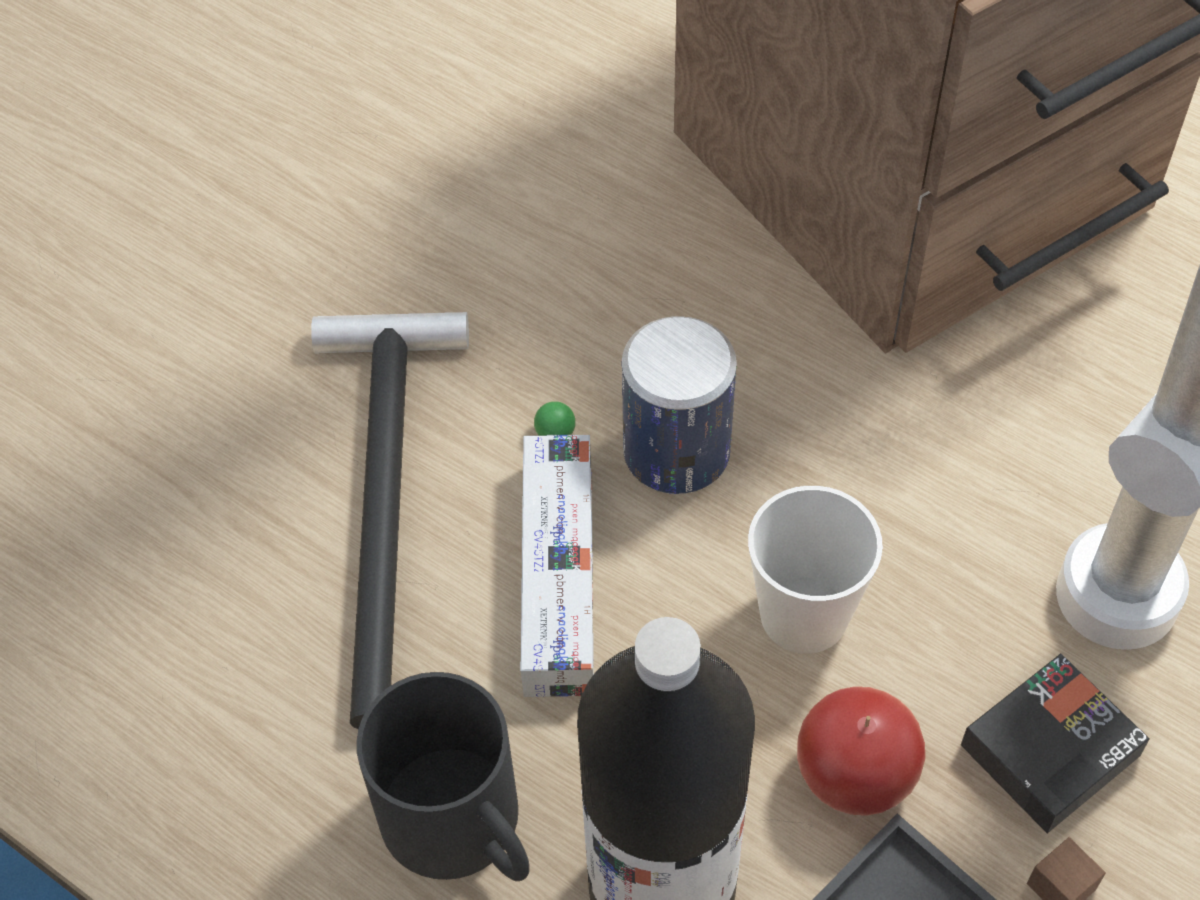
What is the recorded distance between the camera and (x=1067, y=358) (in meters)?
1.31

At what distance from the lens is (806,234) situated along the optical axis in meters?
1.33

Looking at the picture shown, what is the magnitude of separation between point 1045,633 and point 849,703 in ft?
0.57

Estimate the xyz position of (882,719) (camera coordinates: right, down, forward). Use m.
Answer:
(0.166, 0.159, 1.084)

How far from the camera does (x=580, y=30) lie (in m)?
1.51

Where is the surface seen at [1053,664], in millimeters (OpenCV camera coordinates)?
(283, 134, 1149)

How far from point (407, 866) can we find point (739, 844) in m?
0.22

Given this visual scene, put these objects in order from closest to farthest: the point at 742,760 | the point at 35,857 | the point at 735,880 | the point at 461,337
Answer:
the point at 742,760 → the point at 735,880 → the point at 35,857 → the point at 461,337

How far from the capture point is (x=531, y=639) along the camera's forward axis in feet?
3.78

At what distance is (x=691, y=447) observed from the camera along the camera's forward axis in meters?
1.21

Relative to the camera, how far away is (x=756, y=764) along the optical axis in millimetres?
1145

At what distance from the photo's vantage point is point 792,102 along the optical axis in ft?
4.11

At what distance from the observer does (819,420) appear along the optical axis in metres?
1.29

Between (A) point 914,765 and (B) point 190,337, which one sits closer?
(A) point 914,765

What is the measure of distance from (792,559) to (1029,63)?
344 millimetres

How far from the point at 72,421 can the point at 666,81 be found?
53.6 cm

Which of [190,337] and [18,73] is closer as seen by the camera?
[190,337]
